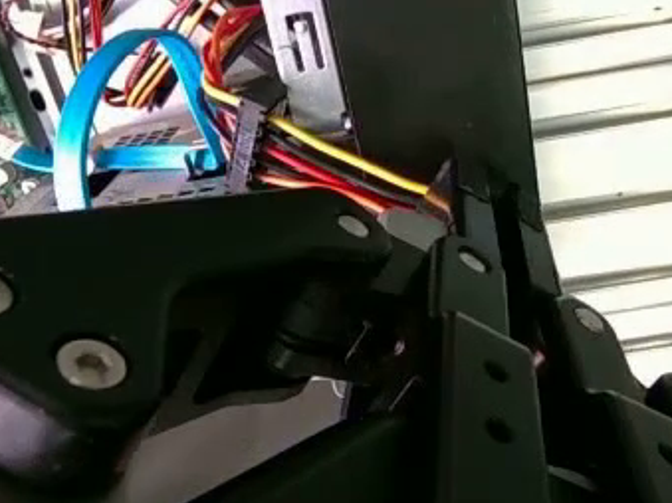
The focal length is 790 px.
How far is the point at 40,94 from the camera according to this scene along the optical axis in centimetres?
33.7

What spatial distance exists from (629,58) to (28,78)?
0.247 meters

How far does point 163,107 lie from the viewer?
0.303m

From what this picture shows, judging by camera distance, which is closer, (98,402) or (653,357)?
(98,402)

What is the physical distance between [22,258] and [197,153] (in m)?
0.178

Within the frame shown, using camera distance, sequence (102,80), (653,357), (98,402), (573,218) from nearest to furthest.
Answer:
(98,402) < (102,80) < (573,218) < (653,357)

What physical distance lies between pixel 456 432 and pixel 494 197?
8.9 centimetres

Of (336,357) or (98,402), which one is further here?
(336,357)

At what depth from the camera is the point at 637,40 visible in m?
0.313

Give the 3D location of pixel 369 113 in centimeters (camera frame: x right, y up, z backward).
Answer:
(0.7, 2.8, -15.9)

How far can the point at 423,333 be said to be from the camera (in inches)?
4.15

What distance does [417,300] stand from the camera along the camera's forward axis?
116mm

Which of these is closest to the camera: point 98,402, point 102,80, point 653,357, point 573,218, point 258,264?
point 98,402

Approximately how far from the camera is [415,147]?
0.528 feet

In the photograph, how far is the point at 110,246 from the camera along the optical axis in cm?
8.8

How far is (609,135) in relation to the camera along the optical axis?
1.091 feet

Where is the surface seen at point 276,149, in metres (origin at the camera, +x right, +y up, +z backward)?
(-0.012, 0.021, -0.164)

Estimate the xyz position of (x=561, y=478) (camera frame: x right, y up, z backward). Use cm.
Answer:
(2.7, -2.7, -9.1)

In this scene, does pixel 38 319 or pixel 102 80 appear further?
pixel 102 80

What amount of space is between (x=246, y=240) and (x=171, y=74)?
0.182 metres

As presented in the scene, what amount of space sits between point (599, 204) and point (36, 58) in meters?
0.246

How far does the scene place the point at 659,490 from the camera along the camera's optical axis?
0.275 feet
